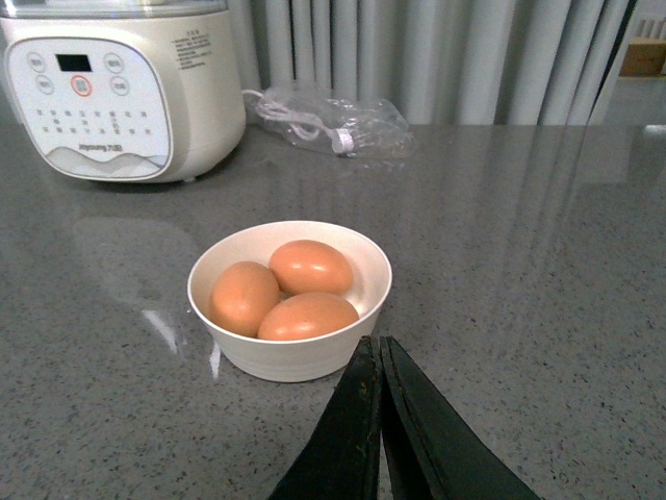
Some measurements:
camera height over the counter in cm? 19.0 centimetres.
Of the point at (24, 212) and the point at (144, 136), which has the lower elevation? The point at (24, 212).
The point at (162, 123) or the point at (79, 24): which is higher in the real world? The point at (79, 24).
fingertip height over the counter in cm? 11.6 centimetres.
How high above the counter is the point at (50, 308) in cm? 0.0 centimetres.
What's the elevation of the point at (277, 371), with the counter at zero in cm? 1.9 centimetres.
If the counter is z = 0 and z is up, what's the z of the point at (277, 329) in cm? 4.1 centimetres.
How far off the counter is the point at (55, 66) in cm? 13.1 centimetres.
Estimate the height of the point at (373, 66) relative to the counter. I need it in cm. 8.5 centimetres.
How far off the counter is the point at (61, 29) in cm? 16.0 centimetres.
